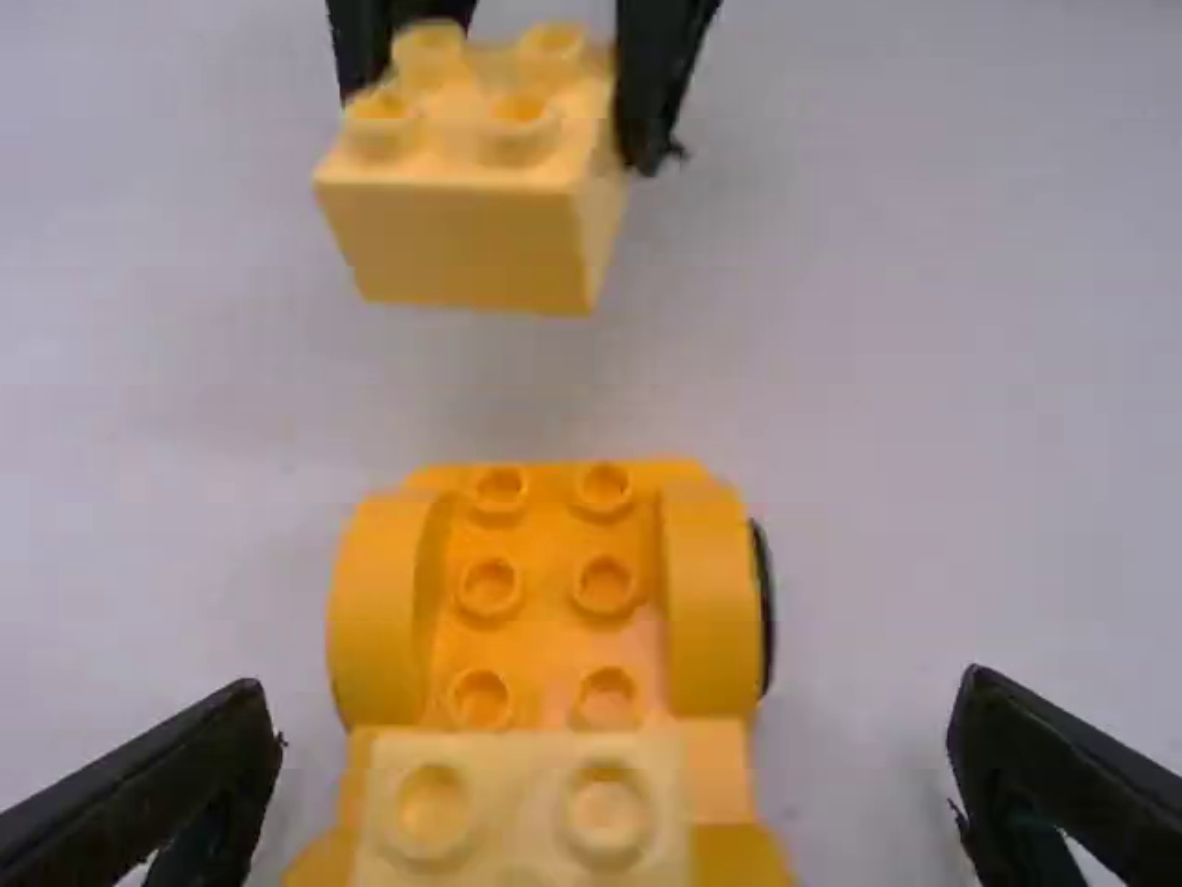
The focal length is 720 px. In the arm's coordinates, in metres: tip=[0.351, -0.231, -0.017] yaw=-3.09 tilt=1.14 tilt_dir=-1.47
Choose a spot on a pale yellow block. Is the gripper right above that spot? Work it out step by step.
Pale yellow block: pixel (525, 814)
Where the gripper would land: (610, 712)
Error right in the picture ~ -0.007 m
Error up in the picture ~ -0.016 m
Picture right, in the arm's axes = (cos(yaw), sin(yaw)) = (cos(-3.09), sin(-3.09)) = (-0.999, -0.052)
Picture up, in the arm's axes = (-sin(yaw), cos(yaw)) = (0.052, -0.999)
Move = error right * picture right + error up * picture up = -0.007 * (-0.999, -0.052) + (-0.016) * (0.052, -0.999) = (0.006, 0.016) m
Target = tip + move = (0.351, -0.231) + (0.006, 0.016) = (0.357, -0.215) m
Distance to move = sqrt(0.006**2 + 0.016**2) = 0.017 m
Lined up (within 0.02 m)? 0.017 < 0.02, so yes
